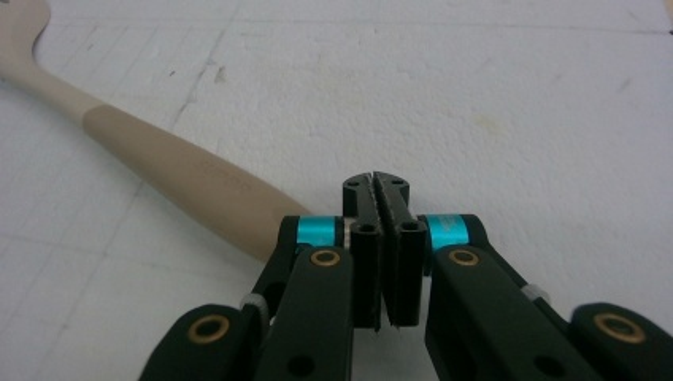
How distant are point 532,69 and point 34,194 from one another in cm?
20.4

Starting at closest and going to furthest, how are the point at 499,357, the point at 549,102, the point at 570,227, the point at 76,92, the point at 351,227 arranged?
1. the point at 499,357
2. the point at 351,227
3. the point at 570,227
4. the point at 549,102
5. the point at 76,92

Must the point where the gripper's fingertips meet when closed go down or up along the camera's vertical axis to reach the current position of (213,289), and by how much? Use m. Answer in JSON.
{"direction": "down", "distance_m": 0.024}

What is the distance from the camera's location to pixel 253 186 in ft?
0.33

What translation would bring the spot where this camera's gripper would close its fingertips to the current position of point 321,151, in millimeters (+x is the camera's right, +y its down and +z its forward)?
(-14, -21, 17)

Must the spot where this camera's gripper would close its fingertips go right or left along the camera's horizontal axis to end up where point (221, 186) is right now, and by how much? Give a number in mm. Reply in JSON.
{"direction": "left", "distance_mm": 43}

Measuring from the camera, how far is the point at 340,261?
0.07 m

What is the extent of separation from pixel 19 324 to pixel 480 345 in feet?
0.45

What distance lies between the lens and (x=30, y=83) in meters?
0.17

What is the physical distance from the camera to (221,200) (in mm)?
99

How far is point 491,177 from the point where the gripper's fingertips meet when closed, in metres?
0.04

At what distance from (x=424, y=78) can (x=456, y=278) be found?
101mm

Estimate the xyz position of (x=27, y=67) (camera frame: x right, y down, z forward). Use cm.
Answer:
(-15.7, -6.2, 17.5)

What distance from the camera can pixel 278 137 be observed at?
0.443 ft

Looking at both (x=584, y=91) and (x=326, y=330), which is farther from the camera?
(x=584, y=91)

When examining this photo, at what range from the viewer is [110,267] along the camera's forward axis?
11.6 centimetres

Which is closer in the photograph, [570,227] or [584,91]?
[570,227]

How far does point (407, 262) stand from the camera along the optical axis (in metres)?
0.07

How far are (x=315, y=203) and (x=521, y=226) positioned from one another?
2.60 inches

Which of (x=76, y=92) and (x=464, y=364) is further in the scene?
(x=76, y=92)

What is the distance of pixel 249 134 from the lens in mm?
138

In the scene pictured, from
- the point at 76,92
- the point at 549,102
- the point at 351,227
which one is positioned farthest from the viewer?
the point at 76,92

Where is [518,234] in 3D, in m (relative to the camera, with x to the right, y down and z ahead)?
(0.056, 0.014, 0.105)

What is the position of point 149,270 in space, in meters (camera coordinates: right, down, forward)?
(-0.062, 0.027, 0.114)

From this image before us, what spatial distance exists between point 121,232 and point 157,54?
0.314 feet

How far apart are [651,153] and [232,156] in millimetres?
145

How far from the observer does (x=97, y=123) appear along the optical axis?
14.1 cm
